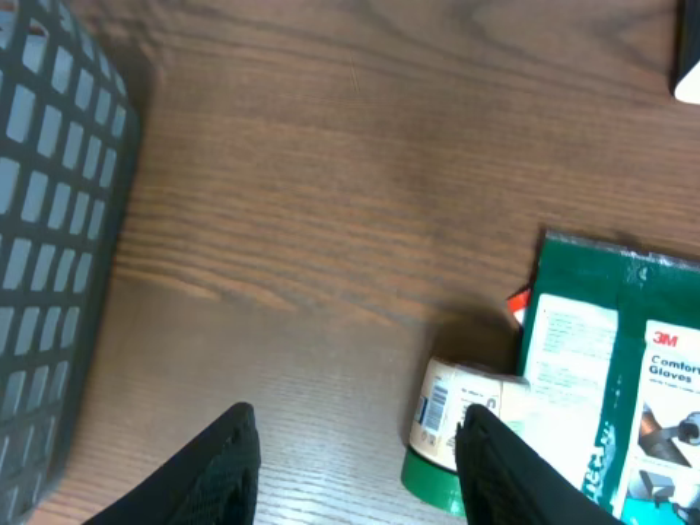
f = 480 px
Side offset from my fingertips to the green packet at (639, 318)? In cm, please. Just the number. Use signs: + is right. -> +19.0
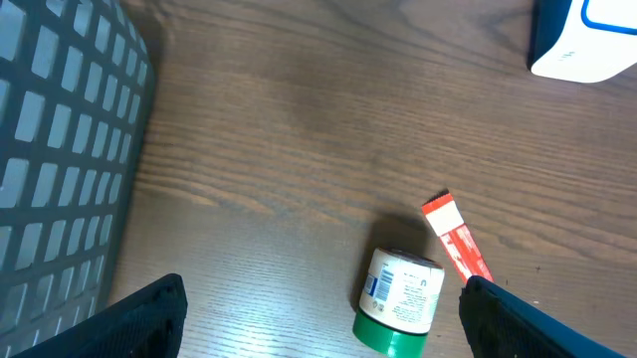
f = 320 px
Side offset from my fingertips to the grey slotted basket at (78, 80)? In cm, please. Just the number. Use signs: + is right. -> -15.4
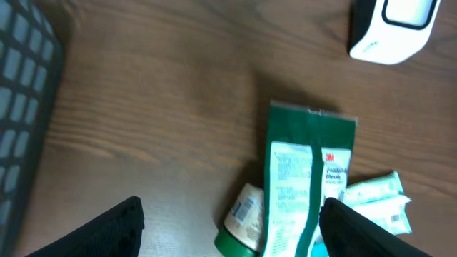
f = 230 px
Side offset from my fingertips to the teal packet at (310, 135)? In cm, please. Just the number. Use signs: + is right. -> +9.2
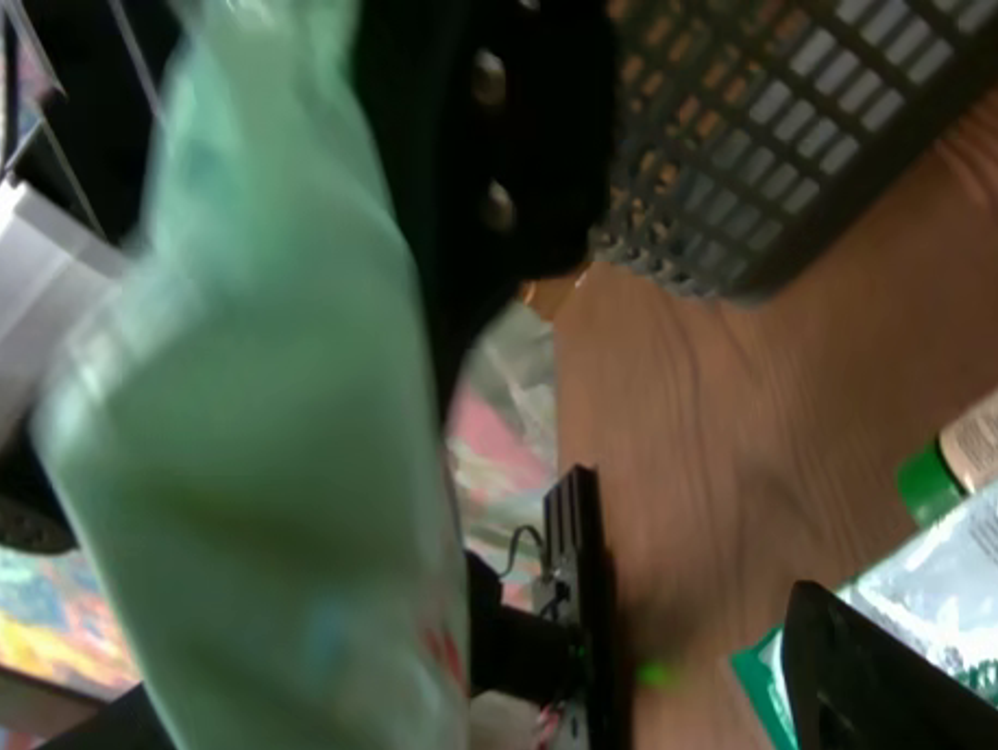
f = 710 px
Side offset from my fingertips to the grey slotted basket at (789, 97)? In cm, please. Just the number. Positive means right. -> +15.9
